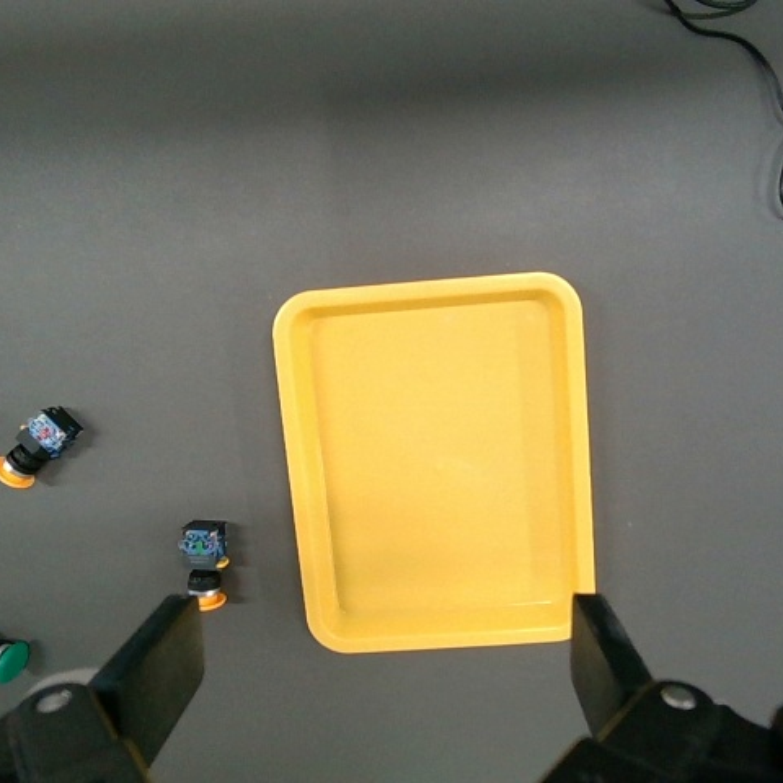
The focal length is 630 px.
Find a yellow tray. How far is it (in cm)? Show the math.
Position in the image: (434, 392)
Edges: (424, 282), (452, 647)
Size in the image = sqrt((452 - 424)^2 + (647 - 282)^2) = 366 px
Physical size ≈ 33.2 cm
Depth = focal length * physical size / size in the image = 630 * 33.2 / 366 = 57.1 cm
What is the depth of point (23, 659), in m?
0.63
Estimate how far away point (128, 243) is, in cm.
57.3
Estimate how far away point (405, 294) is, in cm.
54.0
